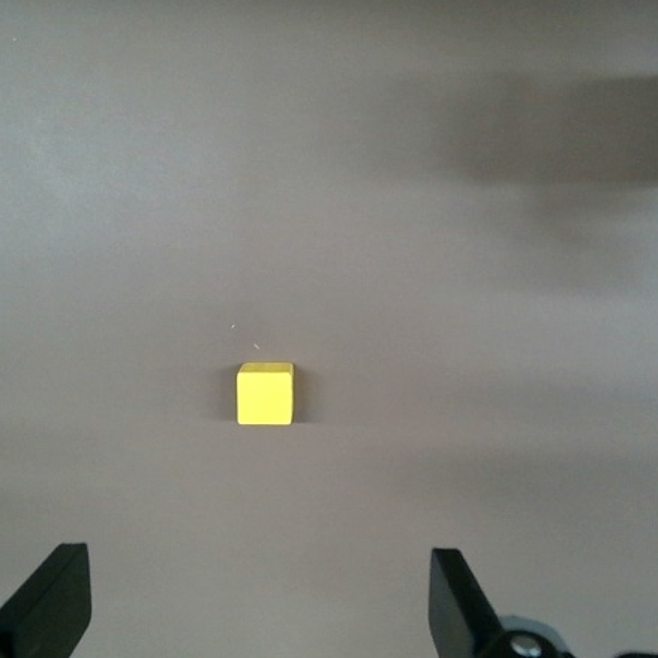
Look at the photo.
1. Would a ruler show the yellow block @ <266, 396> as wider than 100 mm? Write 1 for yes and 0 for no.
0
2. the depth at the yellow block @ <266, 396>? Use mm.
approximately 530 mm
